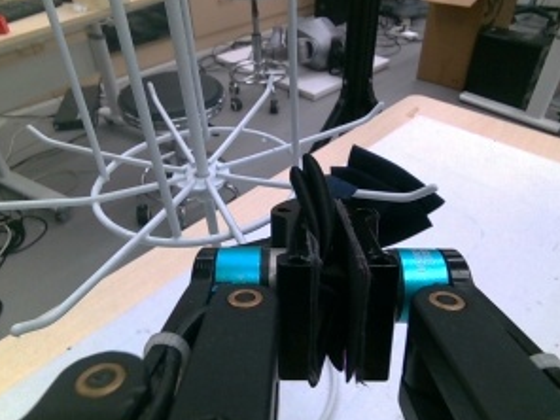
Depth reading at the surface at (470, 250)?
438 mm

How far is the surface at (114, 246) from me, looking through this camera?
1407 mm

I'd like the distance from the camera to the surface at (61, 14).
1231 mm

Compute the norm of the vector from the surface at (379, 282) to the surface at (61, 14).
1463 mm

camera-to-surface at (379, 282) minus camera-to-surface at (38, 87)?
-1530 mm

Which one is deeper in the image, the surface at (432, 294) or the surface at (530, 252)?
the surface at (530, 252)

